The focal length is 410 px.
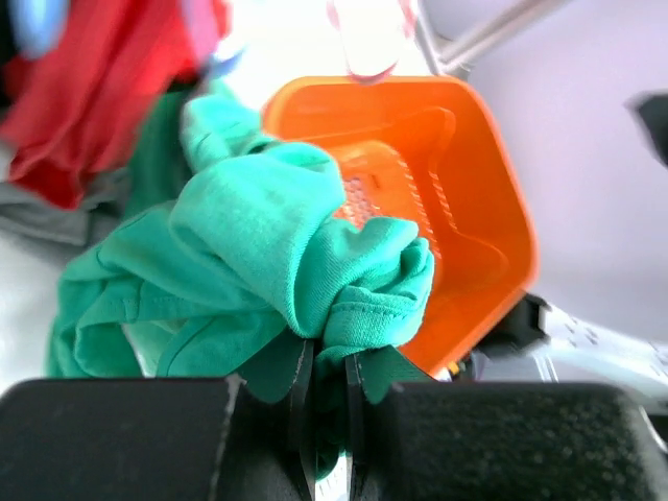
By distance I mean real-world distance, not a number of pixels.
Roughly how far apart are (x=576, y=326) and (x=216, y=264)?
21.34 inches

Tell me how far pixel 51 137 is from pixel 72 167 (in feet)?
0.096

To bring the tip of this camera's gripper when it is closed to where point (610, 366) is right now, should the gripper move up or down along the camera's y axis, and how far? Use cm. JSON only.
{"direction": "down", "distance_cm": 12.3}

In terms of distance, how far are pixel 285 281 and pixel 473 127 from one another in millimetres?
516

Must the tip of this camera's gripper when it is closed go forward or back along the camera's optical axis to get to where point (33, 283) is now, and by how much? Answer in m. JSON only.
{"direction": "forward", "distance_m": 0.164}

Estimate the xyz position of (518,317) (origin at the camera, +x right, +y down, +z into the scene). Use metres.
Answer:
(0.231, 0.077, 0.517)

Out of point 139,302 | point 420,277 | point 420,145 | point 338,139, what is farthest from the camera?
point 420,145

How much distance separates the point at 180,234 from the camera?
12.2 cm

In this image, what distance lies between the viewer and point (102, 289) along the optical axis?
14.3cm

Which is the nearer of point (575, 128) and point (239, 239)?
point (239, 239)

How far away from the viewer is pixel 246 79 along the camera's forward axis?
1.615 ft

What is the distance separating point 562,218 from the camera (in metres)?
0.758

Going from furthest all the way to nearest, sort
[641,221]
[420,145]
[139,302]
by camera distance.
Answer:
[641,221] → [420,145] → [139,302]

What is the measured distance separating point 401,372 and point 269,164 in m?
0.079

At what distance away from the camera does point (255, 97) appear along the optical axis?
1.622ft

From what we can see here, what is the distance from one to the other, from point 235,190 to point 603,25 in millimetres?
778

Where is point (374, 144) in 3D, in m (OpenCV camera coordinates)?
(0.054, -0.161, 0.585)

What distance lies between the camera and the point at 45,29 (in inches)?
5.55

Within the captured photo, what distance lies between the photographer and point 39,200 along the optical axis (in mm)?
298

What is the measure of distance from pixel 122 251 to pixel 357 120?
38.5 centimetres

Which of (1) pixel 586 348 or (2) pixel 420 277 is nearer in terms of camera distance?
(2) pixel 420 277

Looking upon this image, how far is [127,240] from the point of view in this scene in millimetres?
131

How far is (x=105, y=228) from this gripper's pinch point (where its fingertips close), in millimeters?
255

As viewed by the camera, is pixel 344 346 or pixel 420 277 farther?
pixel 420 277

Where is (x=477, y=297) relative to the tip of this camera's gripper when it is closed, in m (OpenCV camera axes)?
(0.181, 0.035, 0.369)

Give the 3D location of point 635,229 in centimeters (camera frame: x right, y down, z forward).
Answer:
(50.7, -4.8, 68.7)

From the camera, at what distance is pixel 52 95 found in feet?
0.548
